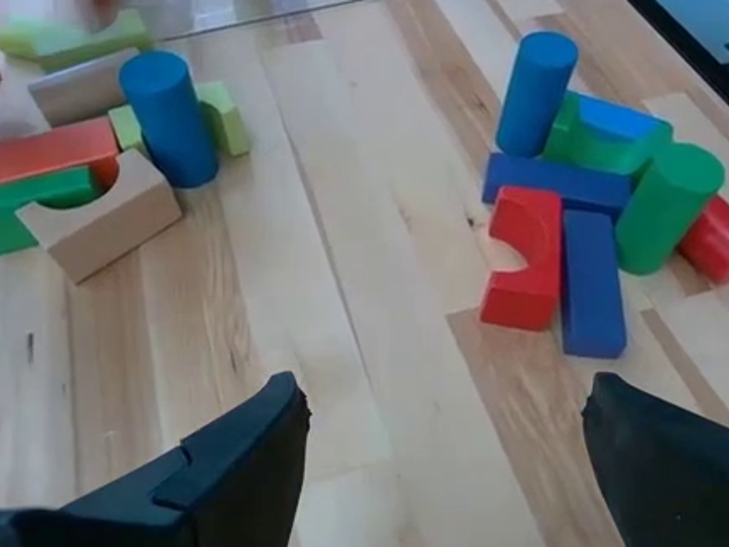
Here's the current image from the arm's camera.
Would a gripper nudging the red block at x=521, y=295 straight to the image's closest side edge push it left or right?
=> right
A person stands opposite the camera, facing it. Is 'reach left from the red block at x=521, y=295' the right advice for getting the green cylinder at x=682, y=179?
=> yes
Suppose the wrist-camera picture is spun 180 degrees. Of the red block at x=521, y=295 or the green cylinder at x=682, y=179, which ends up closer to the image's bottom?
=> the green cylinder
